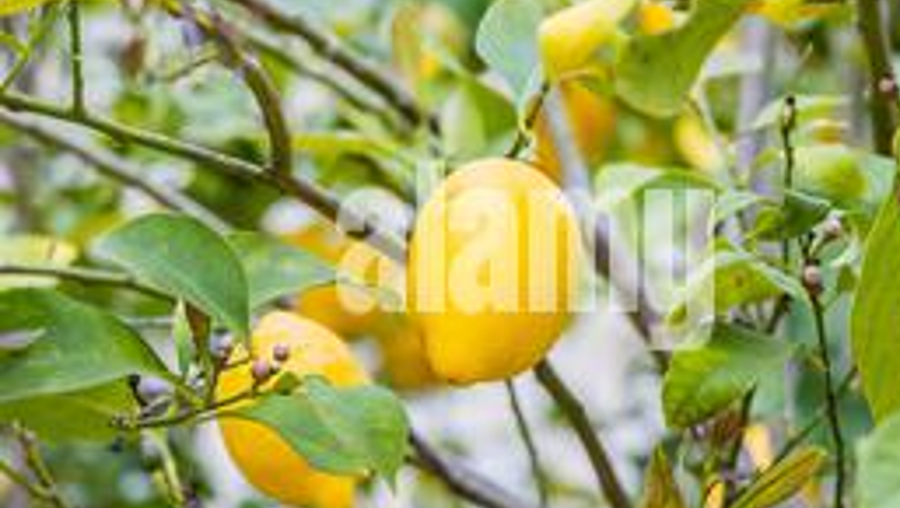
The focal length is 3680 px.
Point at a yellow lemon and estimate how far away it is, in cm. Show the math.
Location: (492, 271)
Edges: (474, 380), (513, 162)
Apparent size = sqrt((513 - 474)**2 + (380 - 162)**2) = 221 px
Physical size ~ 8.2 cm
Depth = focal length * physical size / apparent size = 3680 * 8.2 / 221 = 136.5 cm
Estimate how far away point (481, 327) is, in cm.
136.4
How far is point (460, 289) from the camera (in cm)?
135.8
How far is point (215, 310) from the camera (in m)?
1.378
